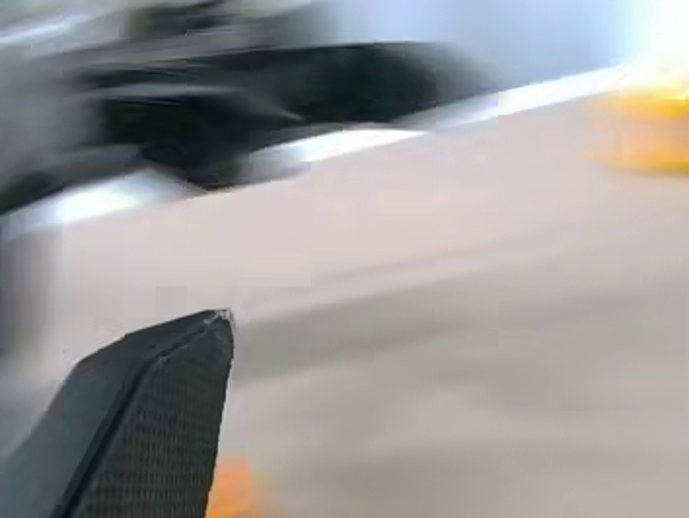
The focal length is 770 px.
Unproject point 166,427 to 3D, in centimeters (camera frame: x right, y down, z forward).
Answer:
(-1.8, 1.7, 8.0)

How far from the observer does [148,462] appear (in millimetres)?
75

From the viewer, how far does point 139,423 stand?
2.88 inches

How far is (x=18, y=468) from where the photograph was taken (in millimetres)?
66

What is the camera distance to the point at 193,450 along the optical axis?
87 mm

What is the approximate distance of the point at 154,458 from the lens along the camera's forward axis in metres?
0.08

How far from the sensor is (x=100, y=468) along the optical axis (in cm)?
6.6

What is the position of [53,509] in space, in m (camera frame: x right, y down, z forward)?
(-0.022, 0.019, 0.061)

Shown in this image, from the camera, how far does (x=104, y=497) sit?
6.6 cm

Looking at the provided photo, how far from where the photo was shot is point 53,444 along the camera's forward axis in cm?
6.8

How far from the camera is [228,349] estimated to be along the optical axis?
99 millimetres
